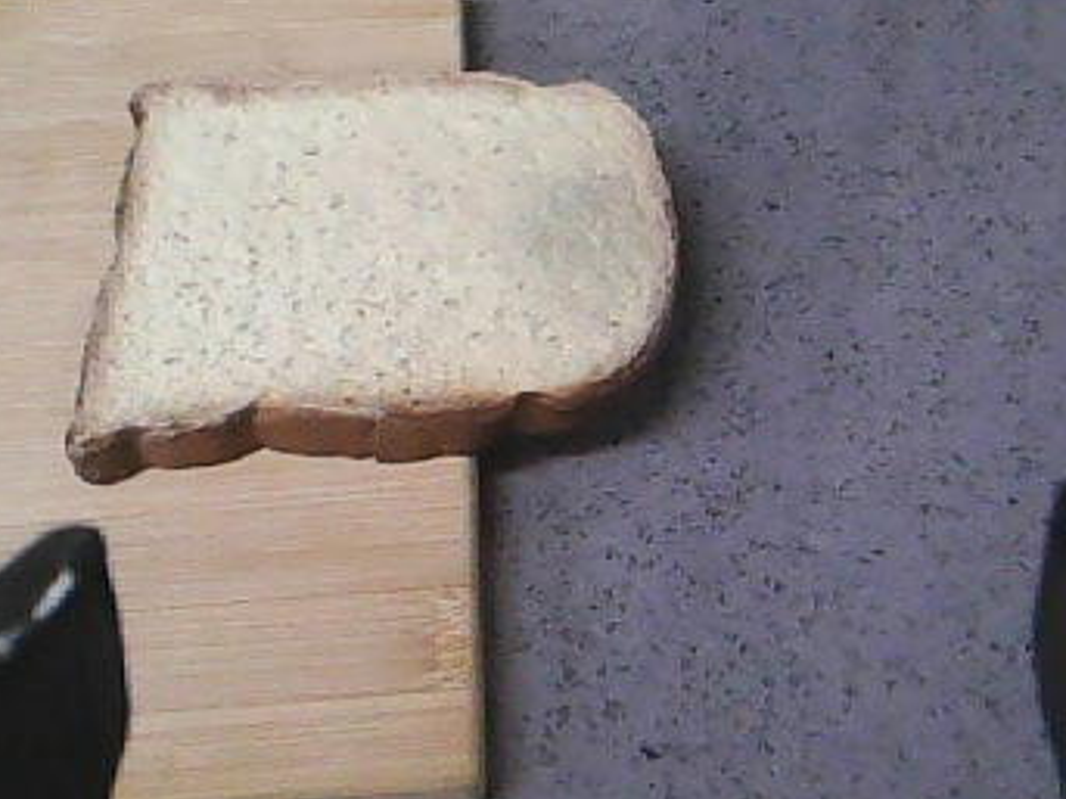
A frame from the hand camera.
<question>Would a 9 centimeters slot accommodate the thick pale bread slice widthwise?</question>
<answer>no</answer>
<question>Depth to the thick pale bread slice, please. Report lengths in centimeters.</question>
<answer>36.7</answer>
